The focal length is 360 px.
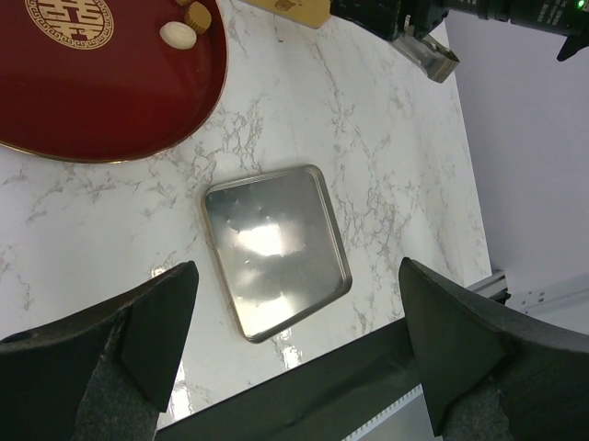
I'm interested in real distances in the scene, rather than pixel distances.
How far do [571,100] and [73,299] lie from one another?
889 mm

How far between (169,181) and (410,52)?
0.871ft

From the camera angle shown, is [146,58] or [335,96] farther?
[335,96]

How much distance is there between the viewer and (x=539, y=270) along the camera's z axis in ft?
2.596

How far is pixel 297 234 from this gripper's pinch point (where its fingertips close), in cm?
32.3

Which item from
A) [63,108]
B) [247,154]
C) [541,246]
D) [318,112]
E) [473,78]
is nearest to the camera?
[63,108]

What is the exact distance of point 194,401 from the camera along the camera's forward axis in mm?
363

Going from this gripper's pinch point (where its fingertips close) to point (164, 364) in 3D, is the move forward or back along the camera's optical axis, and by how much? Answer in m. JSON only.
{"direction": "back", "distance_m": 0.035}

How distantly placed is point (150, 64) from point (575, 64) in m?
0.776

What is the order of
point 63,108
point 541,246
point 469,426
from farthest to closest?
point 541,246 → point 63,108 → point 469,426

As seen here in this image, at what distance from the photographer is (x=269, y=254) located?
440 mm

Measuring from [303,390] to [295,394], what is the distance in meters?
0.012

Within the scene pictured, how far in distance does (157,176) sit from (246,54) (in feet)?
0.677

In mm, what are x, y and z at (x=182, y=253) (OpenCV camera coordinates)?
(-122, 33, 375)

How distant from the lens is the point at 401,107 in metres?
0.667

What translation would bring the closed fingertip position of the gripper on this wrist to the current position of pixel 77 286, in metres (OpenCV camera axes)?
(-0.192, 0.038, 0.163)

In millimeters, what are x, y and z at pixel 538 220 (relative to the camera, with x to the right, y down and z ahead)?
(522, -4, 779)

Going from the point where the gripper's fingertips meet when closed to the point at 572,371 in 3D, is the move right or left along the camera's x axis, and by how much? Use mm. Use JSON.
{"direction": "right", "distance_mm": 42}

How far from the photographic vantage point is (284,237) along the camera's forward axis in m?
0.458

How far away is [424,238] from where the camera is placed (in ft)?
2.156

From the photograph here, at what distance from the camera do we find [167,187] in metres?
0.374

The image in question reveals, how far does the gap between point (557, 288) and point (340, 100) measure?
0.628 m

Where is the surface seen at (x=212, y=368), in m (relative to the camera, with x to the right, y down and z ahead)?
(-0.092, 0.155, 0.378)

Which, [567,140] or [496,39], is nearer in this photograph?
[567,140]

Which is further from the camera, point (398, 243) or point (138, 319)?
point (398, 243)

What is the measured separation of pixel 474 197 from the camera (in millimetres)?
804

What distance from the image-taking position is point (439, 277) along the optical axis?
0.117 metres
